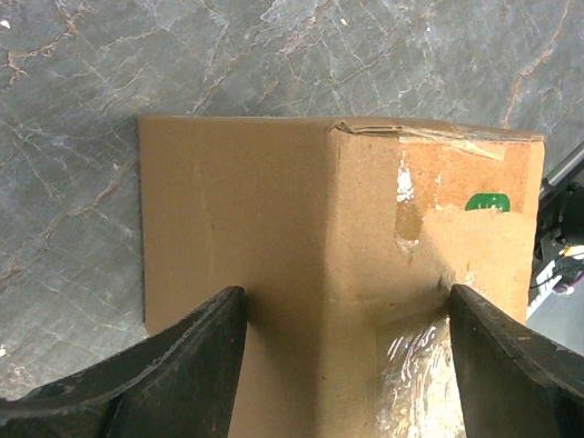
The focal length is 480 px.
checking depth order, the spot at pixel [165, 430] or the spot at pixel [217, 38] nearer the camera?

spot at pixel [165, 430]

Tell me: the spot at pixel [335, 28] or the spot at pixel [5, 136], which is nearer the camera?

spot at pixel [5, 136]

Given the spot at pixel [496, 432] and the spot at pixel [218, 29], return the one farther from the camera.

spot at pixel [218, 29]

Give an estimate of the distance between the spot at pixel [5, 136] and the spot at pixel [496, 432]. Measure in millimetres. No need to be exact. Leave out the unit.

236

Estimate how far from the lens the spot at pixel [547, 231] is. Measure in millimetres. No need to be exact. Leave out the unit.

478

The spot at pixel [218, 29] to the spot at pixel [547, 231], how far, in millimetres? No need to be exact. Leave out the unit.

389

